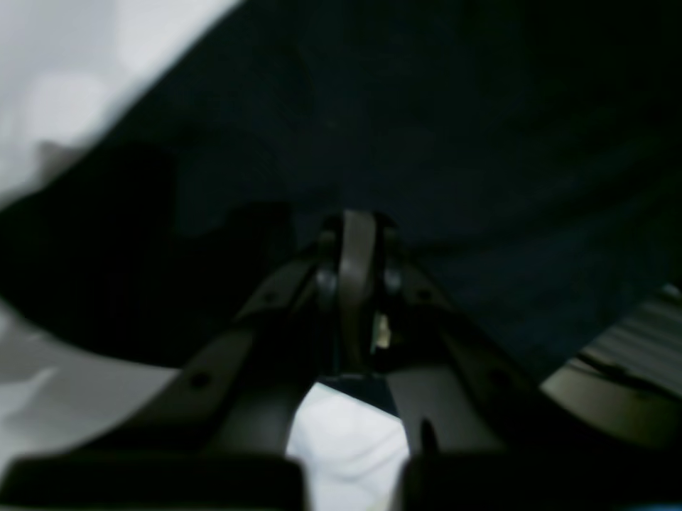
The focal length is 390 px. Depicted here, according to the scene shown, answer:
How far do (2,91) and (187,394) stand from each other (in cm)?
15.1

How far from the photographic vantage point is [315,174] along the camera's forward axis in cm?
19.0

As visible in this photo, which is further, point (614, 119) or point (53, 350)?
point (614, 119)

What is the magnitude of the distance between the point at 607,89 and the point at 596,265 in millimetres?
118

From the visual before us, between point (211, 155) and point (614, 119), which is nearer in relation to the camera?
point (211, 155)

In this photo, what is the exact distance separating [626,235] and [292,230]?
0.242m

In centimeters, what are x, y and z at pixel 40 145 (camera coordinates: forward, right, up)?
(14.8, -11.4, 4.2)

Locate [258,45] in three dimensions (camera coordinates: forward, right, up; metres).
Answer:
(0.162, -0.034, 0.087)

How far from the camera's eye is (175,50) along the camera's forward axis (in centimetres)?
15.2

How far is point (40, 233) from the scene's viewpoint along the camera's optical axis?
0.155 meters

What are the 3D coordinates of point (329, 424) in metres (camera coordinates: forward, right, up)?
(0.228, -0.006, -0.100)

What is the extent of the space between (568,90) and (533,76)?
1.13 inches

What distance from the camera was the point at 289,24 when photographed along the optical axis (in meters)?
0.164

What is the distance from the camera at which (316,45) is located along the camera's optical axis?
170 millimetres

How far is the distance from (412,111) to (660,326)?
14.60 inches

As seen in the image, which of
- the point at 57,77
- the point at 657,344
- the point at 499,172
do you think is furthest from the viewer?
the point at 657,344

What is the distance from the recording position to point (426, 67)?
0.190m

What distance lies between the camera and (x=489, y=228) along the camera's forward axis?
0.756 feet

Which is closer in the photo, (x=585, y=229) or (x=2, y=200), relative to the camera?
(x=2, y=200)

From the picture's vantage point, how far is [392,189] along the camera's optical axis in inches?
8.08

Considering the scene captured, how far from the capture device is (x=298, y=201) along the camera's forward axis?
0.626 feet

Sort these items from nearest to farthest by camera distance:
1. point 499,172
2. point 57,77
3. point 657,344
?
point 57,77 → point 499,172 → point 657,344

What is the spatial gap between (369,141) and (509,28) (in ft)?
0.312
